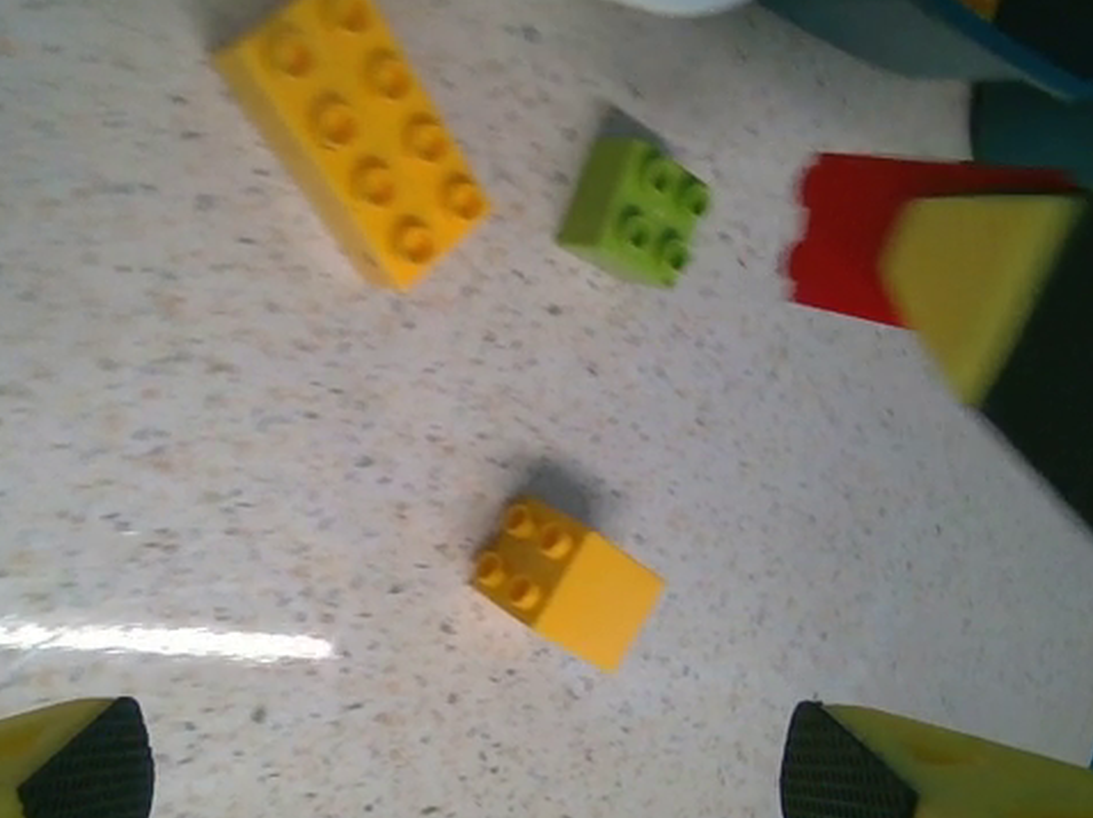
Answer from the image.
(1) Starting at the long orange-yellow lego at column 356, row 124 in the picture, which horizontal direction leads toward the small green lego at column 638, row 211, left or right?
Solution: right
(2) Suppose a light puff of air blows the long orange-yellow lego at column 356, row 124 slightly toward the camera's right. Do the long orange-yellow lego at column 356, row 124 and the small orange-yellow lego at column 564, row 583 end up closer together or further apart?
Solution: closer together
